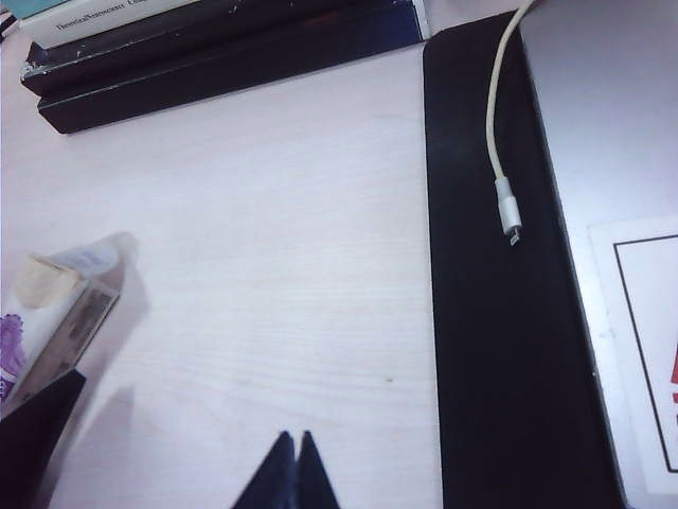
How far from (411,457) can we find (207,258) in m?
0.160

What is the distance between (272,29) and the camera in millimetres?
308

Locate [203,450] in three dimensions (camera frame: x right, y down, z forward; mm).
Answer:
(-67, 94, 230)

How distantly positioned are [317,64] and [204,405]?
0.722 feet

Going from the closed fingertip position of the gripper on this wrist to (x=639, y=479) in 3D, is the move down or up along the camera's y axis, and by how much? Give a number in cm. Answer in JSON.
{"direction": "down", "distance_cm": 3.4}

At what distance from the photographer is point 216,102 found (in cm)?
34.5

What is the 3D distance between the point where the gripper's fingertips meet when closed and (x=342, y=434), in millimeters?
123

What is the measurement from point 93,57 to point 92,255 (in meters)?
0.138

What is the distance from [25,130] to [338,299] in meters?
0.351

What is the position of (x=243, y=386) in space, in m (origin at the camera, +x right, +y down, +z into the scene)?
(-0.050, 0.066, 0.238)

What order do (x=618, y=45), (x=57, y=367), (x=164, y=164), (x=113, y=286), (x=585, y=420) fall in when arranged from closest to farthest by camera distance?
1. (x=585, y=420)
2. (x=618, y=45)
3. (x=57, y=367)
4. (x=113, y=286)
5. (x=164, y=164)

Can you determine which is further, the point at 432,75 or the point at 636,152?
the point at 432,75

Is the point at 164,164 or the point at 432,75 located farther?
the point at 164,164

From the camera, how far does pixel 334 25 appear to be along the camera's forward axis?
0.962 feet

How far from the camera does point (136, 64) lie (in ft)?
1.107

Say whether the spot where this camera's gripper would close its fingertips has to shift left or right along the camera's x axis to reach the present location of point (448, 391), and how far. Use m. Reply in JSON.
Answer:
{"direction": "right", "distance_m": 0.052}

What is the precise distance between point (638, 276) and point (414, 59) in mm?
186

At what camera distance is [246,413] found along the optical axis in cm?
23.1

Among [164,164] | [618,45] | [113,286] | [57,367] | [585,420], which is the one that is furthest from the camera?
[164,164]

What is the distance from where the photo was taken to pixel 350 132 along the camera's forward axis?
0.288 m

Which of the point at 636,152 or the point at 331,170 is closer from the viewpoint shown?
the point at 636,152

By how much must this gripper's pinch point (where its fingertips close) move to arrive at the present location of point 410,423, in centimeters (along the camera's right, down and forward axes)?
(3.6, 3.5, 10.8)

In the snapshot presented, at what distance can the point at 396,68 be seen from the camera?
11.72 inches

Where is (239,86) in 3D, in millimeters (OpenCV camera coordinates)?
(-73, -116, 337)

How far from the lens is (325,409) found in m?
0.219

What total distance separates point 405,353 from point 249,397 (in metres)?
0.079

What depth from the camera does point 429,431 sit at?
7.86 inches
